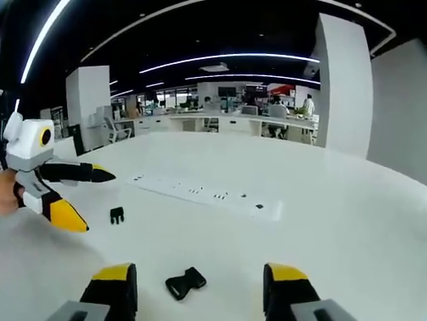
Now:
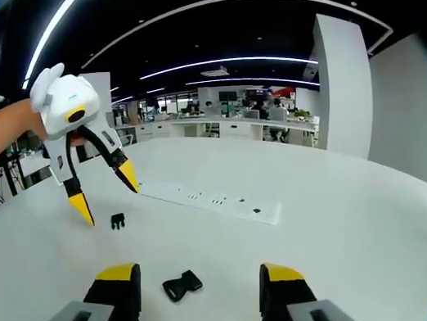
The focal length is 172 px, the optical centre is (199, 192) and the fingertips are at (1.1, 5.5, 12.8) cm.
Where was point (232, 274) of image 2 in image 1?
[236, 272]
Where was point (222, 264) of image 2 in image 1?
[224, 260]
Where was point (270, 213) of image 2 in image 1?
[271, 210]
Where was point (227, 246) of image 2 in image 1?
[229, 242]
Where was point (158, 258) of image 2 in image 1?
[159, 255]
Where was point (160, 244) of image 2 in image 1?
[161, 239]
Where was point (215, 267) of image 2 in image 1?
[219, 264]
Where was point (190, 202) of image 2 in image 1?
[191, 197]
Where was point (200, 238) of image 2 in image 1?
[201, 234]
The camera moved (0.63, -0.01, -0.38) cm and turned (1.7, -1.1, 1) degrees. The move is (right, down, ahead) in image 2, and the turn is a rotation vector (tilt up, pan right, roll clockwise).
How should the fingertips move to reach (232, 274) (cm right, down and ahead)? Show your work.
Same point in image 1: (236, 272)
Lens distortion: too large to triangulate
Depth by eye: about 13.7 cm
Right of the camera: about 2.9 cm
Down from the camera: about 7.2 cm
Offset = (right, down, depth) - fingertips = (2.9, 7.2, 13.7) - (1.1, 5.5, 12.8) = (1.8, 1.7, 0.9) cm
Between the fingers? maybe
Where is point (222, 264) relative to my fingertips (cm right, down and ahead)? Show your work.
Same point in image 1: (224, 260)
Lens distortion: small
With the camera's turn undone = (224, 260) rotated by (-1.7, 1.1, -1) degrees = (229, 266)
Shift in x = 229 - 222 = 7 px, too small to triangulate
Depth by eye: about 14.9 cm
Right of the camera: about 2.1 cm
Down from the camera: about 6.6 cm
Offset = (right, down, depth) - fingertips = (2.1, 6.6, 14.9) - (1.1, 5.5, 12.8) = (1.0, 1.1, 2.1) cm
Between the fingers? no
